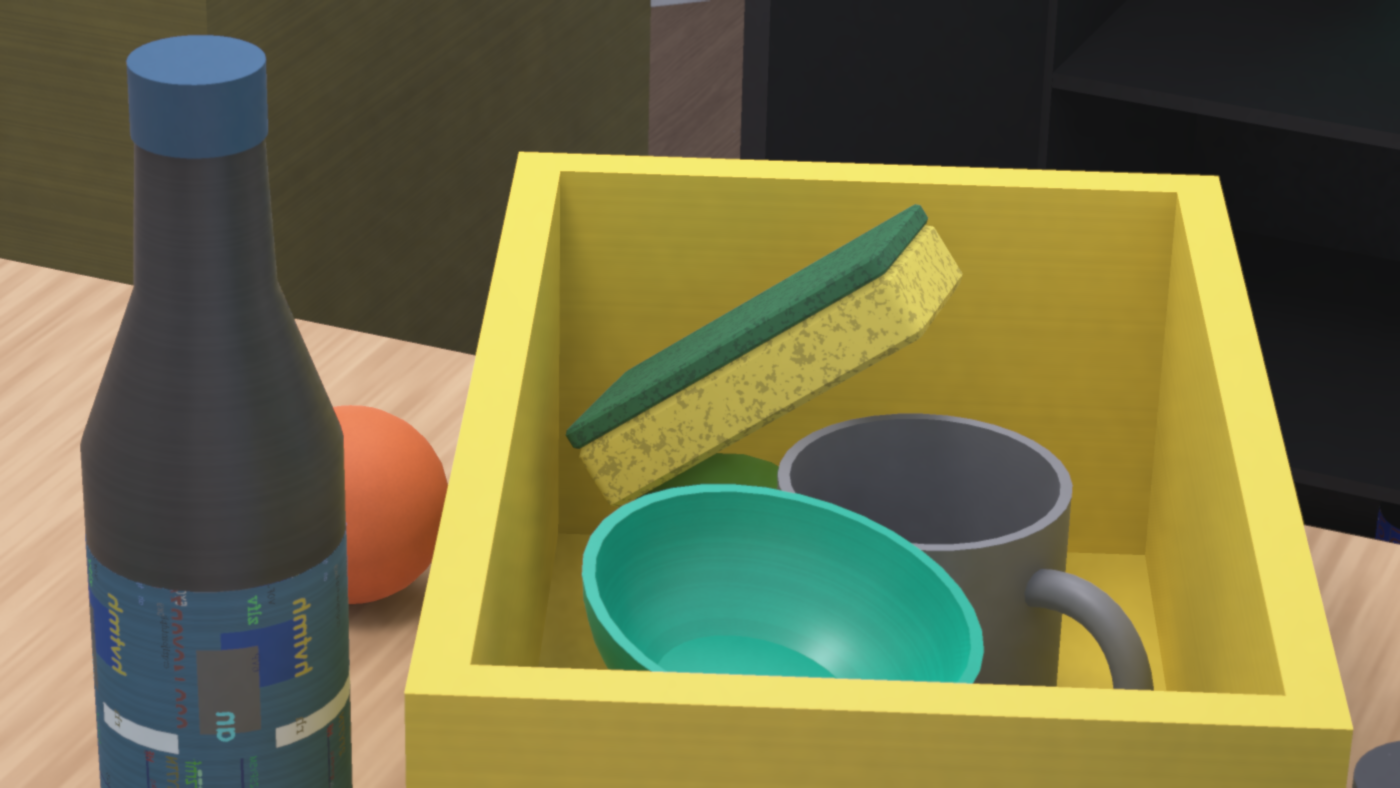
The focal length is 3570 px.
Find which of the spot at pixel 808,153 and the bottle at 213,465 lies farther from the camera. Format: JSON
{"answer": "spot at pixel 808,153"}
Find which of the bowl at 771,591 and the spot at pixel 945,223 lies farther from the camera. Format: JSON
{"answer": "spot at pixel 945,223"}
Find which of the spot at pixel 1254,700 and the spot at pixel 1329,606 lies farther from the camera. Format: JSON
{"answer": "spot at pixel 1329,606"}
